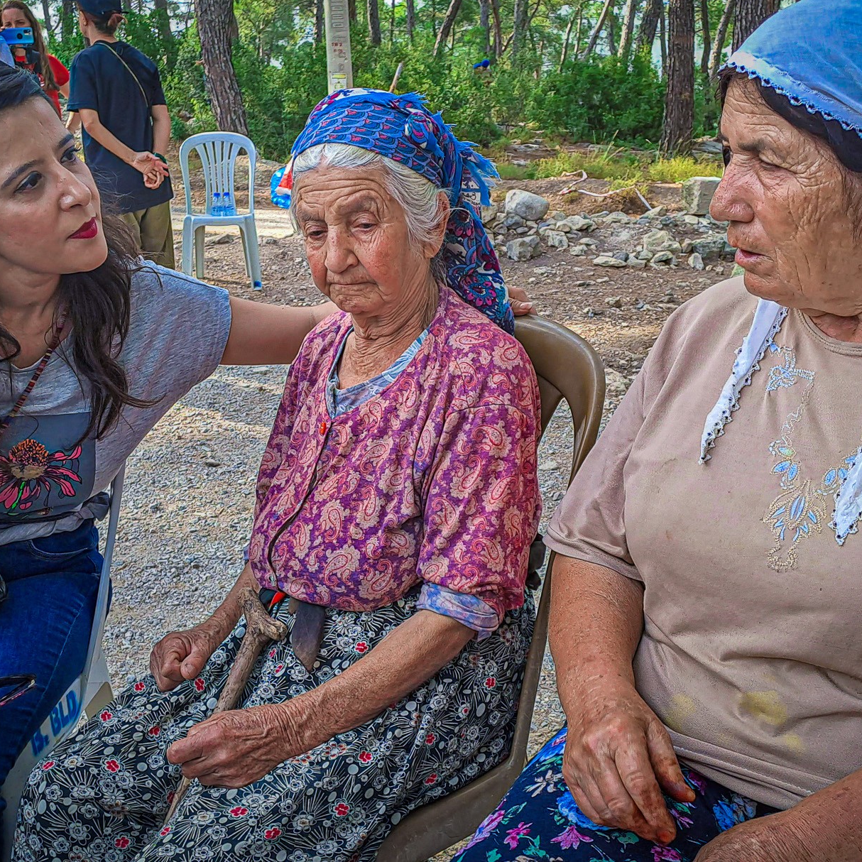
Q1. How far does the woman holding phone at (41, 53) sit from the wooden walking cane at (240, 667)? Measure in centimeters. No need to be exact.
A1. Looks like 350 centimeters.

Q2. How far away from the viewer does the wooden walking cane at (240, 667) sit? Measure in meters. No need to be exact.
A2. Depth: 1.26 meters.

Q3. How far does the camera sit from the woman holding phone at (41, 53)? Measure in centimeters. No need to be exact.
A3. Somewhere near 425 centimeters.

